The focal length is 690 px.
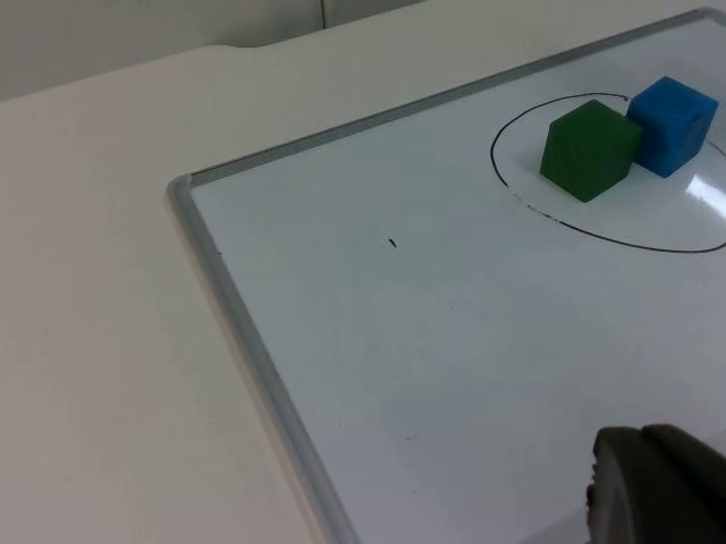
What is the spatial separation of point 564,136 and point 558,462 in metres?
0.251

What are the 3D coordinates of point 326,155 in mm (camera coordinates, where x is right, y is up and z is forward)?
(-36, 111, 598)

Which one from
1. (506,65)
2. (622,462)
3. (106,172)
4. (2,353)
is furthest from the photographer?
(506,65)

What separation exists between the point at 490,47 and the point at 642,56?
14.6 cm

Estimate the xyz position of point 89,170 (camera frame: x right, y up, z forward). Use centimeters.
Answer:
(-23.5, 9.7, 59.3)

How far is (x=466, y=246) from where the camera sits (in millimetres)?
523

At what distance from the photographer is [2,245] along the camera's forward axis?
1.758 feet

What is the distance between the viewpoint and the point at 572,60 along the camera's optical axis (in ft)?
2.238

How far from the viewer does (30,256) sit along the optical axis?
1.732 ft

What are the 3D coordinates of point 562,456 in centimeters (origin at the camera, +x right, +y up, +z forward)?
(11.4, -10.1, 41.0)

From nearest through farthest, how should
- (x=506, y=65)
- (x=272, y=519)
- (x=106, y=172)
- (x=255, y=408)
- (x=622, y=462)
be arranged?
(x=622, y=462) → (x=272, y=519) → (x=255, y=408) → (x=106, y=172) → (x=506, y=65)

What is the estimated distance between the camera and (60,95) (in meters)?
0.667

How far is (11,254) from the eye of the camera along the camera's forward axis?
0.530 meters

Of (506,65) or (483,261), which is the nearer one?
(483,261)

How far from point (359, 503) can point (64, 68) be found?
52.2 cm

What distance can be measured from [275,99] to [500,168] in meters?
0.225

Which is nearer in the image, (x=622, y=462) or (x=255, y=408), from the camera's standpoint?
(x=622, y=462)

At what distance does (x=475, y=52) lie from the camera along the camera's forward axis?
69.8 cm

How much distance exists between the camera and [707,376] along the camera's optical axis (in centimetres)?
44.3

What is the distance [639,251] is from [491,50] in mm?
290

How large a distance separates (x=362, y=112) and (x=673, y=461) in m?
0.569

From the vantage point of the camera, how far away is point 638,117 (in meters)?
0.549

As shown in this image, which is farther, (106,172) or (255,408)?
(106,172)
